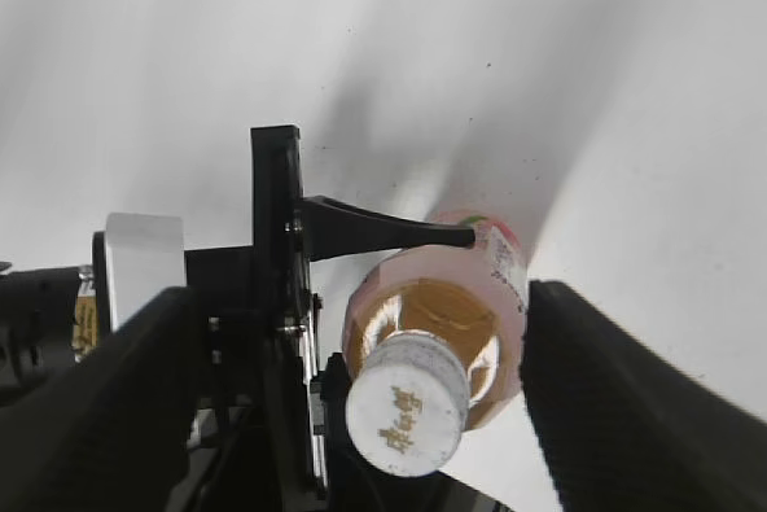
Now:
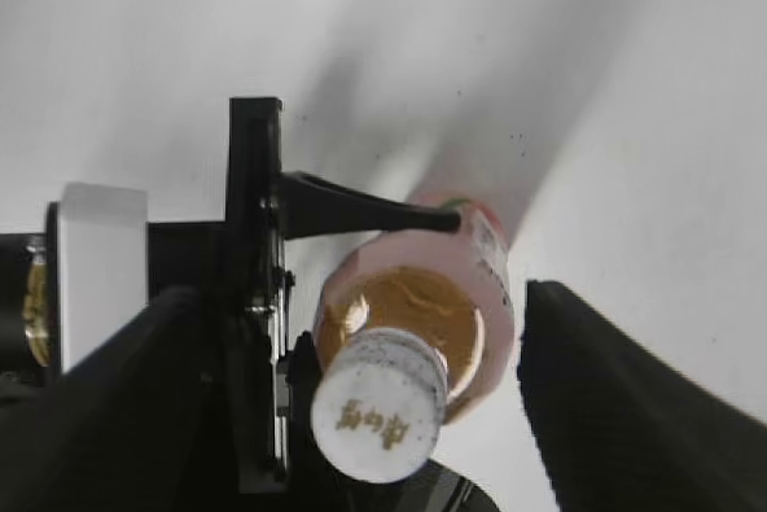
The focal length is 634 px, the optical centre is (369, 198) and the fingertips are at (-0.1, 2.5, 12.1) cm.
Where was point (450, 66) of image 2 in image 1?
[462, 94]
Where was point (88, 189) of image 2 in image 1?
[128, 218]
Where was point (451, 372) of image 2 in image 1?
[473, 378]
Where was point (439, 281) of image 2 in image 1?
[457, 292]
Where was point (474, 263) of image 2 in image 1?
[489, 274]
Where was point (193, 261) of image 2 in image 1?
[224, 284]
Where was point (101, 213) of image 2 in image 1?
[145, 241]
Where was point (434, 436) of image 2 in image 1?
[458, 435]
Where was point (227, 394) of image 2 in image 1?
[265, 415]
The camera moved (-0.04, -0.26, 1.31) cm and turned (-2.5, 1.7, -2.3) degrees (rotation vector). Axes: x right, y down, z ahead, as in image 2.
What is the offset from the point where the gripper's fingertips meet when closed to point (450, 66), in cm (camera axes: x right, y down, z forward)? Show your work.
Match in image 1: (462, 94)
Lens distortion: small
Corrected for the turn = (462, 94) rotated by (2.5, -1.7, 2.3) degrees = (448, 69)
Disparity in y = 69 − 66 = 3 px, too small to triangulate
Estimated depth ≈ 34.5 cm
Right of the camera = (x − centre x) × depth / focal length = (450 − 369) × 34.5 / 634 = 4.4 cm
Down from the camera = (y − centre y) × depth / focal length = (66 − 198) × 34.5 / 634 = -7.2 cm
Offset = (right, down, depth) − fingertips = (4.4, -7.2, 34.5) − (-0.1, 2.5, 12.1) = (4.5, -9.7, 22.4) cm
Would closing now pinch that exact spot? no
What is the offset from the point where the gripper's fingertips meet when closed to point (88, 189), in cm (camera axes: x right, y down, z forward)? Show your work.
Match in image 1: (128, 218)
Lens distortion: small, but the shift is too small to rely on once the turn is undone
Estimated depth ≈ 17.2 cm
Right of the camera = (x − centre x) × depth / focal length = (88 − 369) × 17.2 / 634 = -7.6 cm
Down from the camera = (y − centre y) × depth / focal length = (189 − 198) × 17.2 / 634 = -0.2 cm
Offset = (right, down, depth) − fingertips = (-7.6, -0.2, 17.2) − (-0.1, 2.5, 12.1) = (-7.5, -2.7, 5.1) cm
Would closing now pinch that exact spot? no
